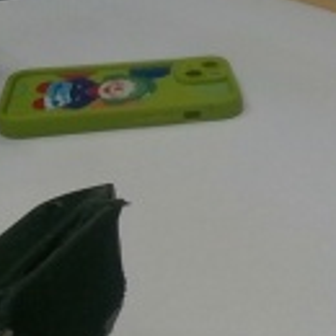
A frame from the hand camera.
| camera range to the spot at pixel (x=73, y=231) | 3.2 inches |
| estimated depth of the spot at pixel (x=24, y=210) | 12.0 inches |
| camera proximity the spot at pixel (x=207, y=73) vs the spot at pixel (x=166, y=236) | the spot at pixel (x=166, y=236) |
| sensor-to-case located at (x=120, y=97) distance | 15.0 inches |
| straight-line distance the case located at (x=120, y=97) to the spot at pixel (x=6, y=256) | 12.2 inches |
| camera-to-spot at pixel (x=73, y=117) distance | 14.3 inches |
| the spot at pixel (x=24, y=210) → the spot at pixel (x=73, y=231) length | 9.1 inches |
